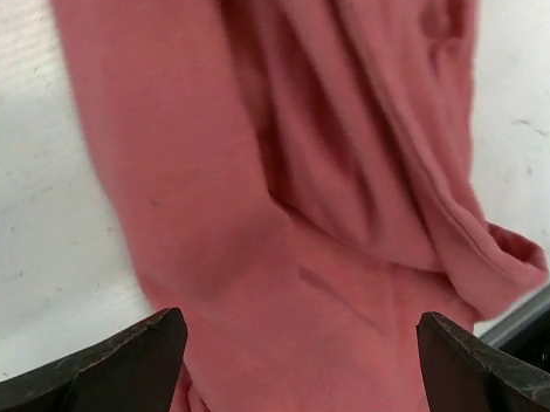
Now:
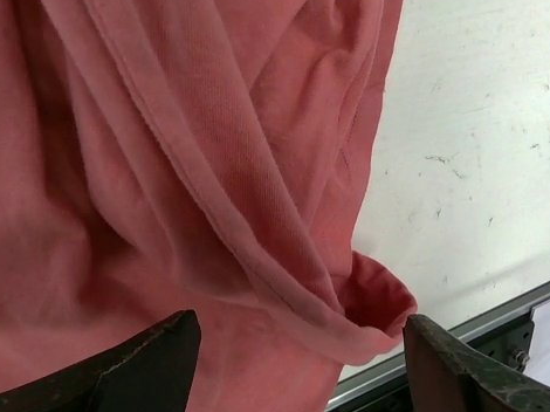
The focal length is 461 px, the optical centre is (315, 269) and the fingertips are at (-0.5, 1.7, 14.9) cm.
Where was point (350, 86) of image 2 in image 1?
[461, 67]
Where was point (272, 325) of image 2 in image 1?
[420, 290]
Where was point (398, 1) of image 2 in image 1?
out of view
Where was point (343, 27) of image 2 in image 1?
[450, 21]
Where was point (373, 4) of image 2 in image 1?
out of view
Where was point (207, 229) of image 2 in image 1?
[407, 194]
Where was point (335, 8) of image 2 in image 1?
[441, 8]
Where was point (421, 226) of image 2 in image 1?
[517, 186]
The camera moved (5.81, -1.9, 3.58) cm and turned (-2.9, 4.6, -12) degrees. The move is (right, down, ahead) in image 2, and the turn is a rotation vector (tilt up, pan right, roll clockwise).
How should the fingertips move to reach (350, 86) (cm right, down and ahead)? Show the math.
Match in image 1: (461, 67)
Lens distortion: small
With the camera's turn undone = (461, 67) rotated by (2.9, -4.6, 12) degrees = (465, 75)
Shift in x = 465 − 350 = 115 px
Pixels from centre = 465 − 315 = 150 px
Depth = (focal length × move right − pixels from centre × move ahead) ÷ shift = (461 × 5.81 − 150 × 3.58) ÷ 115 = (2678.41 − 537) ÷ 115 = 2141.41 ÷ 115 = 18.6 cm
Right of the camera = (x − centre x) × depth ÷ focal length = (350 − 315) × 18.6 ÷ 461 = 1.4 cm
Down from the camera = (y − centre y) × depth ÷ focal length = (86 − 269) × 18.6 ÷ 461 = -7.4 cm
Offset = (right, down, depth) − fingertips = (1.4, -7.4, 18.6) − (-0.5, 1.7, 14.9) = (1.9, -9.1, 3.7) cm
Between the fingers? no
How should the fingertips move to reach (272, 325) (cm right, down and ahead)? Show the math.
Match in image 1: (420, 290)
Lens distortion: small
With the camera's turn undone = (420, 290) rotated by (2.9, -4.6, 12) degrees = (378, 284)
Shift in x = 378 − 272 = 106 px
Pixels from centre = 378 − 315 = 63 px
Depth = (focal length × move right − pixels from centre × move ahead) ÷ shift = (461 × 5.81 − 63 × 3.58) ÷ 106 = (2678.41 − 225.54) ÷ 106 = 2452.87 ÷ 106 = 23.1 cm
Right of the camera = (x − centre x) × depth ÷ focal length = (272 − 315) × 23.1 ÷ 461 = -2.2 cm
Down from the camera = (y − centre y) × depth ÷ focal length = (325 − 269) × 23.1 ÷ 461 = 2.8 cm
Offset = (right, down, depth) − fingertips = (-2.2, 2.8, 23.1) − (-0.5, 1.7, 14.9) = (-1.7, 1.1, 8.2) cm
Between the fingers? no
